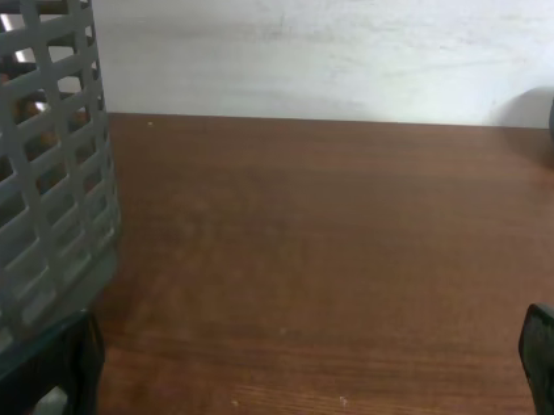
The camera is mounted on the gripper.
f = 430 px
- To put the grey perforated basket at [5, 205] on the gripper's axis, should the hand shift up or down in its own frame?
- Down.
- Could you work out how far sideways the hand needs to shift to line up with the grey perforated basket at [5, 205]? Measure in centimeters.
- 17.3 centimeters to the left.
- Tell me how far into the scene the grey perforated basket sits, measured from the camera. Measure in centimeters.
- 23.7 centimeters.
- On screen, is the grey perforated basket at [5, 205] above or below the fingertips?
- Above.
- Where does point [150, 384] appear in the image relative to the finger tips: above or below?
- Below.
